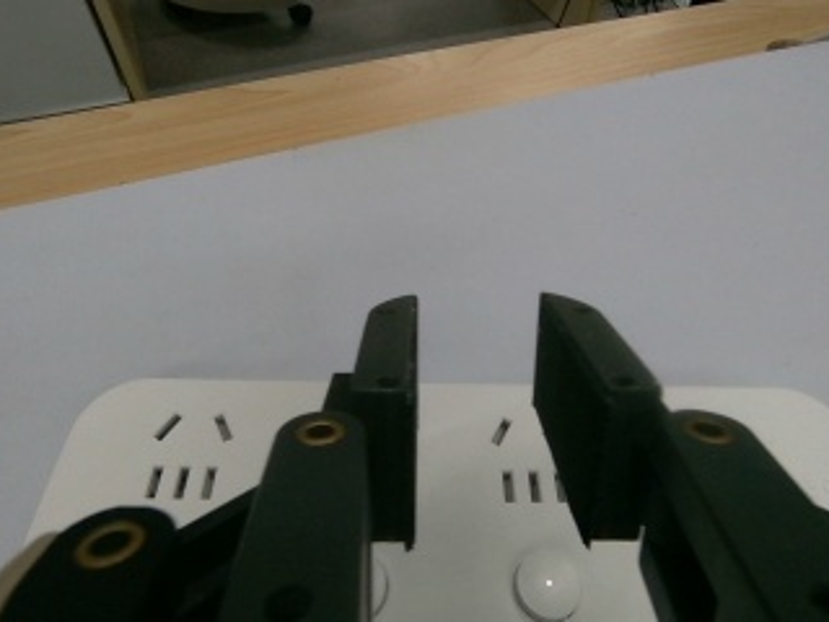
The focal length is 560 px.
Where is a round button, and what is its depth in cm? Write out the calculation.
Location: (547, 581)
Opposite edges: (514, 584), (581, 584)
Size in the image = 581 - 514 = 67 px
Physical size ≈ 1.5 cm
Depth = focal length · physical size / size in the image = 560 · 1.5 / 67 = 12.5 cm
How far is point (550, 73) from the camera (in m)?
0.347
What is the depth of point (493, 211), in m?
0.240
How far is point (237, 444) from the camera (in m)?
0.138
